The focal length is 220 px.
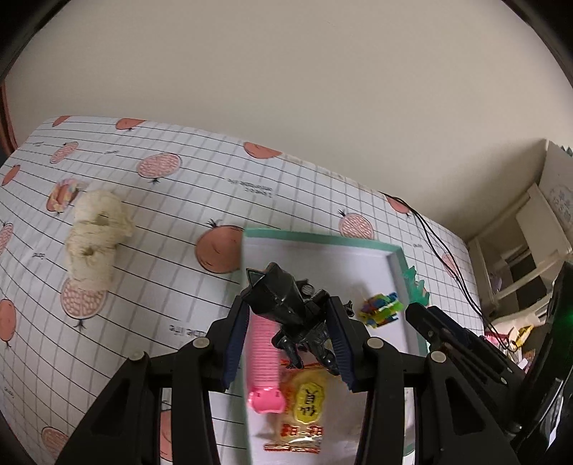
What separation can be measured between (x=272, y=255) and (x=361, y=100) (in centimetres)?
31.2

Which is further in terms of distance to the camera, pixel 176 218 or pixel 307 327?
pixel 176 218

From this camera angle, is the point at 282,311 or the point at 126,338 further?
the point at 126,338

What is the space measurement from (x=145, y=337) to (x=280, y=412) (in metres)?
0.145

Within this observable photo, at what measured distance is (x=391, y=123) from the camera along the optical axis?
0.332 meters

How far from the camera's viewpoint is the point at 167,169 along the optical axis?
0.926 feet

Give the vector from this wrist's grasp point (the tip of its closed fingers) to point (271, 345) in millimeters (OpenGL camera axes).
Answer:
(-12, -53, -51)

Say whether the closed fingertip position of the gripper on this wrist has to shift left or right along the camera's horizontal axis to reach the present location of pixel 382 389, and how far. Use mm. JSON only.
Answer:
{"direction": "right", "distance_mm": 30}

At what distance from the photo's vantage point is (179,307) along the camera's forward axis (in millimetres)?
199

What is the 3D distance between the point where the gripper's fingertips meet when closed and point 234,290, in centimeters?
11.1

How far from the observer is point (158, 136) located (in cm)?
31.3

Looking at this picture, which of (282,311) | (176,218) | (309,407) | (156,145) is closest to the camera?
(282,311)

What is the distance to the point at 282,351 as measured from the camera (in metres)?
0.188

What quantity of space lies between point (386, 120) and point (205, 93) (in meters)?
0.341

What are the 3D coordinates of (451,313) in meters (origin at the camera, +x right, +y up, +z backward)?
(0.309, -0.126, -0.308)

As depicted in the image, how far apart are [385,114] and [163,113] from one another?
0.430 metres

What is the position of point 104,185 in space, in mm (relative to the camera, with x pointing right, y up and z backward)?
(-267, 89, -234)

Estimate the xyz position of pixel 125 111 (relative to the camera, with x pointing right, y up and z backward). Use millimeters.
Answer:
(-353, 298, -319)

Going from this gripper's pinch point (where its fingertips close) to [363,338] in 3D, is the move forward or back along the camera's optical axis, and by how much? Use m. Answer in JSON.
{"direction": "back", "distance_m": 0.051}

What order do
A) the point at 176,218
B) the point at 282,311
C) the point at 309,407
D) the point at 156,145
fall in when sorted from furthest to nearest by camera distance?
the point at 156,145, the point at 176,218, the point at 309,407, the point at 282,311

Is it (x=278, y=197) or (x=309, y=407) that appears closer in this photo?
(x=309, y=407)

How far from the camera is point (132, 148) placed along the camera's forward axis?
0.931ft

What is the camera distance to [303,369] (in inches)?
7.06

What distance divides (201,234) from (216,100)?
0.270 metres

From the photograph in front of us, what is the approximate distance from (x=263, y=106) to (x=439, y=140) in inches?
13.92

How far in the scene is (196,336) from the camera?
0.625ft

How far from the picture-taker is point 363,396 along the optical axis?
19.8 centimetres
